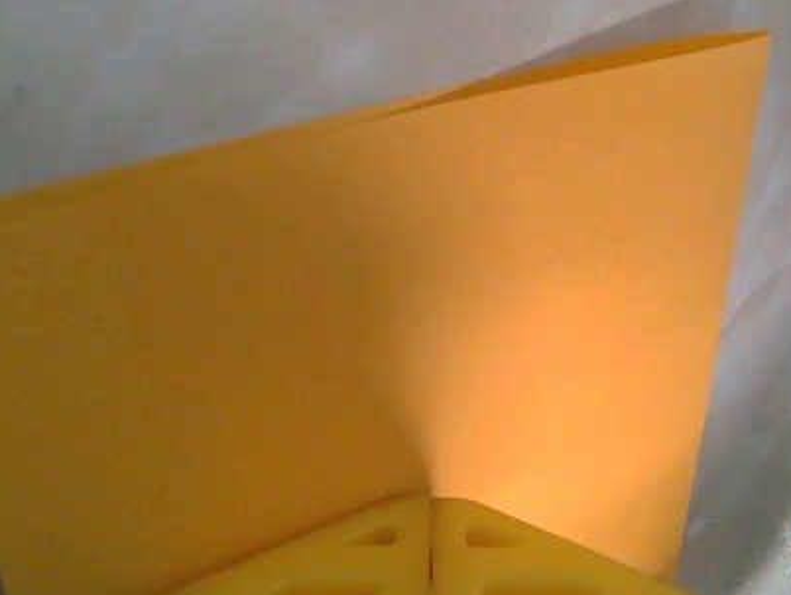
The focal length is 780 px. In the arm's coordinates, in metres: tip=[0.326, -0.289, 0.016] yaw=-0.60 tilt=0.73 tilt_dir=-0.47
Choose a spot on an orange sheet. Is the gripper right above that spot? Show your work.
Orange sheet: at (185, 357)
Where the gripper would land: (424, 533)
Offset right in the image ~ -0.027 m
Offset up in the image ~ 0.035 m
Image right, in the arm's axes = (cos(yaw), sin(yaw)) = (cos(-0.60), sin(-0.60)) = (0.825, -0.565)
Image up, in the arm's axes = (-sin(yaw), cos(yaw)) = (0.565, 0.825)
Move = offset right * image right + offset up * image up = -0.027 * (0.825, -0.565) + 0.035 * (0.565, 0.825) = (-0.002, 0.044) m
Target = tip + move = (0.326, -0.289) + (-0.002, 0.044) = (0.324, -0.245) m
Distance to move = sqrt((-0.002)**2 + 0.044**2) = 0.044 m
Lined up (within 0.02 m)? 0.044 >= 0.02, so no
